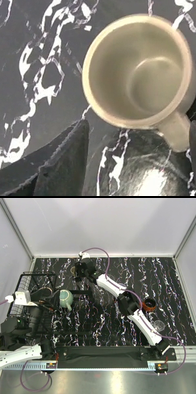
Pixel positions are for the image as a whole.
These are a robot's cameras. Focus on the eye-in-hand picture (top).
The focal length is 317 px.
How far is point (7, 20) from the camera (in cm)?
29.4
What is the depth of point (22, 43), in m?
0.282
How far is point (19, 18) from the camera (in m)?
0.290
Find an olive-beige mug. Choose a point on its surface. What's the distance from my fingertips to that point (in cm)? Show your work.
Where the fingertips would meet: at (138, 128), depth: about 14.9 cm
Olive-beige mug: at (139, 80), depth: about 23.2 cm
Ahead = object depth - fingertip depth = 23.2 - 14.9 = 8.3 cm
Right of the fingertips: about 0.0 cm
Down from the fingertips: about -2.5 cm
Distance = sqrt(ahead^2 + right^2 + down^2) = sqrt(8.3^2 + 0.0^2 + (-2.5)^2) = 8.7 cm
